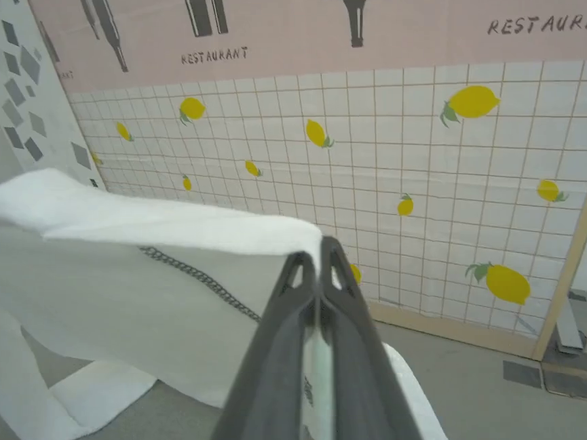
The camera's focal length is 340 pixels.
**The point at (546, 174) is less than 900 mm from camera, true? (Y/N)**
Y.

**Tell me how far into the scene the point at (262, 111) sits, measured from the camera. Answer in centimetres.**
Around 70.2 cm.

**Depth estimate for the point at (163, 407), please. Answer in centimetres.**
Around 36.3 cm.

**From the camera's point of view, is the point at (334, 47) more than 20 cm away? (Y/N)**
Y.

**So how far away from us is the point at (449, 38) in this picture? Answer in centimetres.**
Around 48.7 cm.

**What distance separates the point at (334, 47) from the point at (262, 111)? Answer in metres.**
Around 0.201 m.

